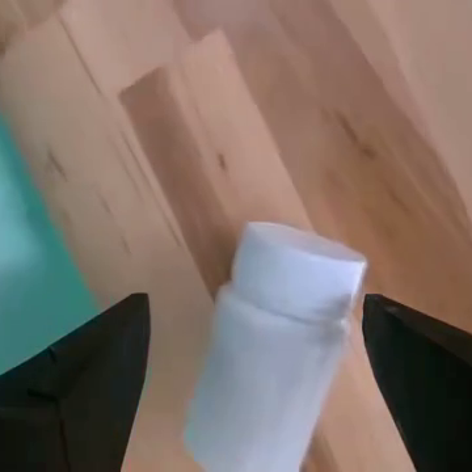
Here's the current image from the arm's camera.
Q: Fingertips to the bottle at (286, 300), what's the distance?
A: 0.6 cm.
